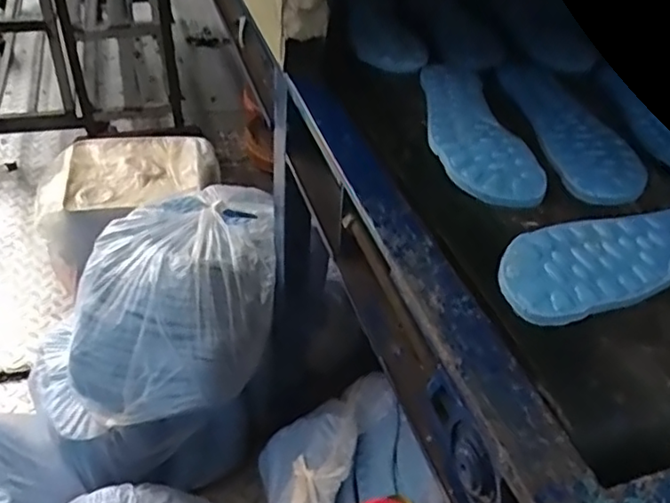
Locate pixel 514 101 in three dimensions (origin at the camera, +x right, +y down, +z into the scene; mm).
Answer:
(188, -157, 656)

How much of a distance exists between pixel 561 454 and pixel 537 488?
27 mm

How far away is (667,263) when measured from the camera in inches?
18.11

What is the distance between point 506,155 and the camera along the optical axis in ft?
1.807

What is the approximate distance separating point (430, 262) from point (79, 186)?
0.858 meters

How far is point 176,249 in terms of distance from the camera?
901mm

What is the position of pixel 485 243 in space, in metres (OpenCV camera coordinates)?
(0.113, -0.006, 0.469)

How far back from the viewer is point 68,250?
3.616 feet

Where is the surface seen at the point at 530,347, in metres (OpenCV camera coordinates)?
(0.121, 0.060, 0.390)

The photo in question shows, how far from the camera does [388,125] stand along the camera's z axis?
612 millimetres

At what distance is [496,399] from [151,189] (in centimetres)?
92.7

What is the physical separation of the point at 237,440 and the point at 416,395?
68.2 cm

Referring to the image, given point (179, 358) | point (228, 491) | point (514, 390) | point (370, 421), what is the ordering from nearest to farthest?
point (514, 390) → point (179, 358) → point (370, 421) → point (228, 491)

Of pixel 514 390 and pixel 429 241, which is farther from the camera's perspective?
pixel 429 241

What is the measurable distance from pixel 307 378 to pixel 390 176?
61.5 centimetres

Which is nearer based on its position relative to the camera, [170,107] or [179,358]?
[179,358]

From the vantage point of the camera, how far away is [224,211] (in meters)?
1.008

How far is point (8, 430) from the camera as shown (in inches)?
34.82

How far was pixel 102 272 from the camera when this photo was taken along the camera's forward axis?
93.2cm

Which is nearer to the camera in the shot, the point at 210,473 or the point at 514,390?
the point at 514,390

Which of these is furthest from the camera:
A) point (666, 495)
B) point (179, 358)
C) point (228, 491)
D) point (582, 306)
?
point (228, 491)

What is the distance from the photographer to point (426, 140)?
0.590 metres

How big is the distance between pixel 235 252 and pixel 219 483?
1.414 ft
